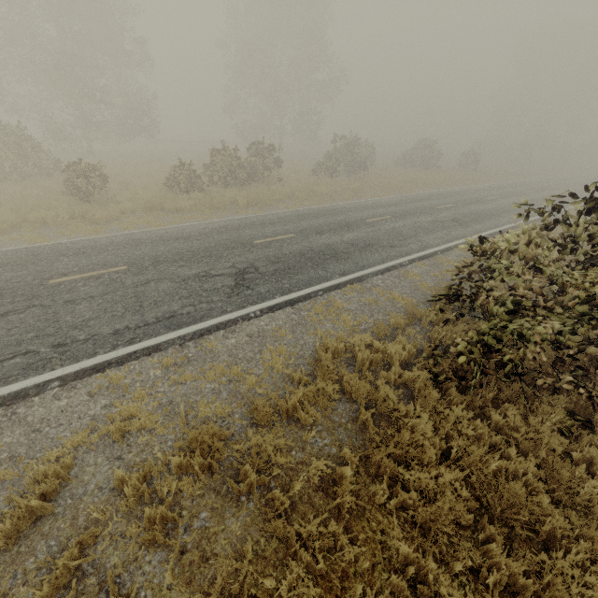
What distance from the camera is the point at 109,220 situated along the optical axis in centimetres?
1298

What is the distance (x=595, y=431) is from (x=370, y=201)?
1528 centimetres

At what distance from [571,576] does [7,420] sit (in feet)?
24.2

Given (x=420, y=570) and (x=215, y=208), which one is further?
(x=215, y=208)

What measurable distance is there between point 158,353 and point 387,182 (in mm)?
23098

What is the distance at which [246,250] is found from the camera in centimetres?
994

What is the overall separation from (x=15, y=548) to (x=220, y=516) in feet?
6.92

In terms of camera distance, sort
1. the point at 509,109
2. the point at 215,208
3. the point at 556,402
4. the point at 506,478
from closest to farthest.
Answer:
the point at 506,478 < the point at 556,402 < the point at 215,208 < the point at 509,109

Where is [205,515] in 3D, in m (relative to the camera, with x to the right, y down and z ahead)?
(-1.11, 2.56, 3.54)

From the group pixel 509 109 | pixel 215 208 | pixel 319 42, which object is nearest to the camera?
pixel 215 208

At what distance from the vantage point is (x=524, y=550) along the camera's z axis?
3.53 metres

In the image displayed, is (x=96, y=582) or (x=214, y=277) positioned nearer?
(x=96, y=582)

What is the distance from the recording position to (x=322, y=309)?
7.34 m

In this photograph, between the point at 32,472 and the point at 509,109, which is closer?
the point at 32,472

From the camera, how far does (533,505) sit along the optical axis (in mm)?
3488

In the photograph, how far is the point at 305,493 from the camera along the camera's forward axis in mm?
3881

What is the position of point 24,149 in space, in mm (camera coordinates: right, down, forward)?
(-16466, -8949, 17953)

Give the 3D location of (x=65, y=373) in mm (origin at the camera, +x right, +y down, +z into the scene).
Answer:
(-3984, 1269, 5109)

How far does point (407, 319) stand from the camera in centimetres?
708

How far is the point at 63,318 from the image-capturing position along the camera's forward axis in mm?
6293

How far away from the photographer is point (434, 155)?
32.6m

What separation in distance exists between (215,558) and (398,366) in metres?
3.87
